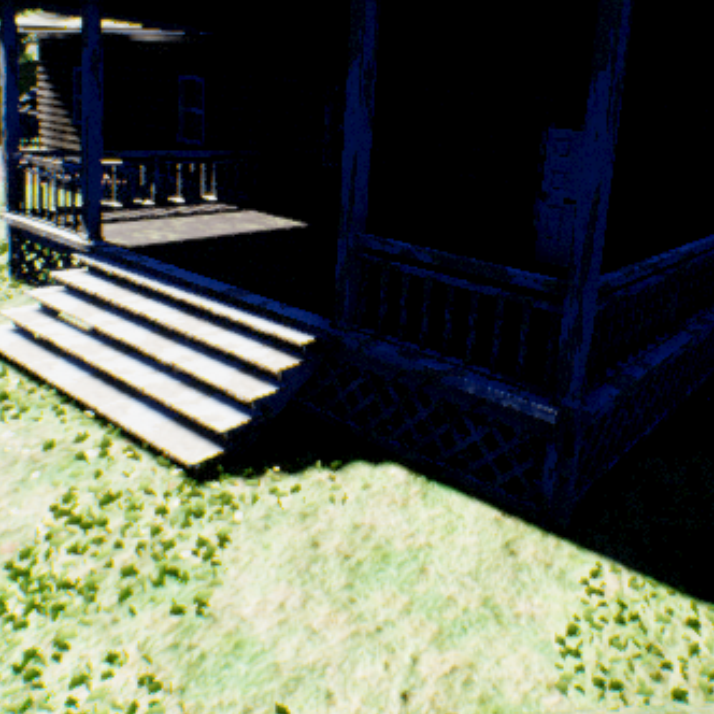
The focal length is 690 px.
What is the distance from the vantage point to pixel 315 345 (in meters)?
7.28

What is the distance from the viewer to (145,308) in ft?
27.6

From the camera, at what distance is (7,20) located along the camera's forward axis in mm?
10674

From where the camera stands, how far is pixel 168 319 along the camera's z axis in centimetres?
810

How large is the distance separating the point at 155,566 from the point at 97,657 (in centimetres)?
78

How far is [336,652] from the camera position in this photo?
4.75m

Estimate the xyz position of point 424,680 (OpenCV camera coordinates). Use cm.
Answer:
(45, 186, 454)

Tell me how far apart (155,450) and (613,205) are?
22.9 ft

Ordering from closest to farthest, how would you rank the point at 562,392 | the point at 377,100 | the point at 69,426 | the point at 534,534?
the point at 562,392 → the point at 534,534 → the point at 69,426 → the point at 377,100

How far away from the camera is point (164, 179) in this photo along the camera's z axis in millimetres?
17315

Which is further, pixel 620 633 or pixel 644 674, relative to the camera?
pixel 620 633

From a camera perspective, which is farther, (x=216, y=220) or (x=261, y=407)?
(x=216, y=220)

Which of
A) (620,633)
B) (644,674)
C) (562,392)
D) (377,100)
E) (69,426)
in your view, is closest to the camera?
(644,674)

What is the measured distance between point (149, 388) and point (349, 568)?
303 centimetres

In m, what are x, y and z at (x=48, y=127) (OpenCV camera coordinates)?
(-9.04, -6.99, 21.01)

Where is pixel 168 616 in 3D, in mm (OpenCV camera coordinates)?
(-1147, 1580, 5053)

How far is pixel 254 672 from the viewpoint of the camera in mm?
4626

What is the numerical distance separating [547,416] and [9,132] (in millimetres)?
9936

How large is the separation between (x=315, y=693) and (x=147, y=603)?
1348mm

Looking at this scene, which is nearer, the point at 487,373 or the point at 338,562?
the point at 338,562

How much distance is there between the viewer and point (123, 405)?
294 inches

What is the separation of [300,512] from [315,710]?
6.22ft

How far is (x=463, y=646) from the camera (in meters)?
4.78
